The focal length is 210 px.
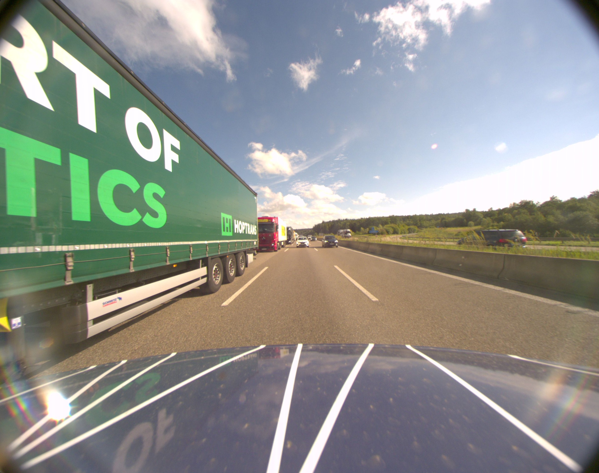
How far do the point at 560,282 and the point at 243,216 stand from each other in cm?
987

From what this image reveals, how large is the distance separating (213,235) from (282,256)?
12.4 meters

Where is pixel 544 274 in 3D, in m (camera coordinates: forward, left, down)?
(5.77, -6.69, 0.96)

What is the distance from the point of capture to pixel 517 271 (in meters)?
6.47

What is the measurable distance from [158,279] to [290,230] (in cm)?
4087

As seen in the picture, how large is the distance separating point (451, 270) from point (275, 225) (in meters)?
16.4

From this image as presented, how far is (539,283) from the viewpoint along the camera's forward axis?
5.79 m

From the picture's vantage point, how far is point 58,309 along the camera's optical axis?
250cm

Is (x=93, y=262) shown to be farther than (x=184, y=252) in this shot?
No

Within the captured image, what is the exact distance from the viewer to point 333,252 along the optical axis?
66.2ft

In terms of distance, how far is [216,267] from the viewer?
236 inches

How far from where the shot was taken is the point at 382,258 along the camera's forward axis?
1482cm

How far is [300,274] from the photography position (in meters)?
9.33

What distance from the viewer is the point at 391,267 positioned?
424 inches

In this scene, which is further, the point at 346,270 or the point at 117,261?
the point at 346,270

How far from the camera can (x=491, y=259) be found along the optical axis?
24.3 ft

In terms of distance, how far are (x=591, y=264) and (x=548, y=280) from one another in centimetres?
85

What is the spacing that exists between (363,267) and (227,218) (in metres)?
7.28

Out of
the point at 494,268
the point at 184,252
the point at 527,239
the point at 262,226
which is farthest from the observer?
the point at 262,226

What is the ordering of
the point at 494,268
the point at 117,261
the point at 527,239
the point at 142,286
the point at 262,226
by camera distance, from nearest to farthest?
the point at 117,261 → the point at 142,286 → the point at 527,239 → the point at 494,268 → the point at 262,226

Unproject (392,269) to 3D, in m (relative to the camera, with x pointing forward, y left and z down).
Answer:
(10.16, -4.46, 1.47)

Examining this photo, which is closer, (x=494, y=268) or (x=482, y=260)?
(x=494, y=268)

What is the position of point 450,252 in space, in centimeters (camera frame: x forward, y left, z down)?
(947, -676, 62)
